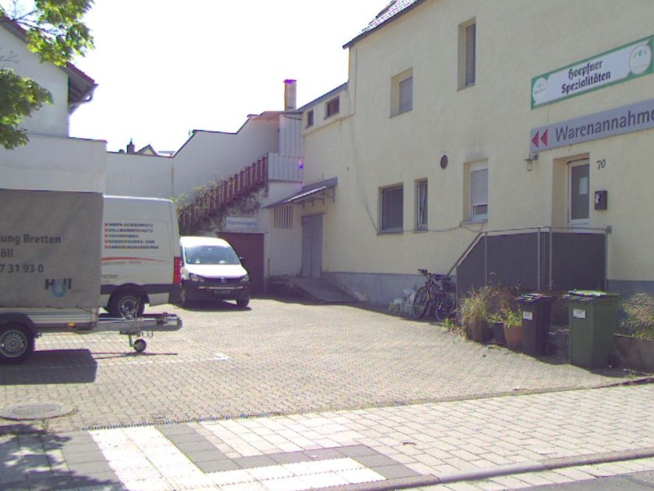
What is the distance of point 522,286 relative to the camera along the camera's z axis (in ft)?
41.6

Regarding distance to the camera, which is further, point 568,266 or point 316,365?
point 568,266

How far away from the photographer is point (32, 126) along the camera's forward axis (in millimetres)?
21116

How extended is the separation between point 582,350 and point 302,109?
1667 centimetres

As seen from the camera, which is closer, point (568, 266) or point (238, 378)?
point (238, 378)

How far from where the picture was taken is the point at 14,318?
32.3 ft

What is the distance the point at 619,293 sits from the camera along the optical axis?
12.3 m

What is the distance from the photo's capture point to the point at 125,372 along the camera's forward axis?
9363 millimetres

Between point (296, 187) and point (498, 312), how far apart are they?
14.1 meters

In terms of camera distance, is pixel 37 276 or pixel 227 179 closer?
pixel 37 276

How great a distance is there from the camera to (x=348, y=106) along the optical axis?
21.9m

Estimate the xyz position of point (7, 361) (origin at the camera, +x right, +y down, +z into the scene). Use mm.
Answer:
(-4346, 1513, 9729)

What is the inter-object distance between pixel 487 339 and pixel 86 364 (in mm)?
6661

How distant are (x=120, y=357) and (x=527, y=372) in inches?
229

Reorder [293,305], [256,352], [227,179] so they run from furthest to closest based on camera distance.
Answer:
[227,179]
[293,305]
[256,352]

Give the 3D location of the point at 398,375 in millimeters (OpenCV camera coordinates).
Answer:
(946, 1646, 9543)

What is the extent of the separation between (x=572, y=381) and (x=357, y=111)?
13.8 m

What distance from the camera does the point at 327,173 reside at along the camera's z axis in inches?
924

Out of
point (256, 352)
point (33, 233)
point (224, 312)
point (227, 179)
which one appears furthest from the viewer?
point (227, 179)

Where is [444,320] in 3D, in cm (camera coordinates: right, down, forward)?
(237, 145, 1464)

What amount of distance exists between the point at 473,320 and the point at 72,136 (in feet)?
45.9

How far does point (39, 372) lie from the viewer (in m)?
9.27

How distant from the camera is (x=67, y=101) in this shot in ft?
71.7
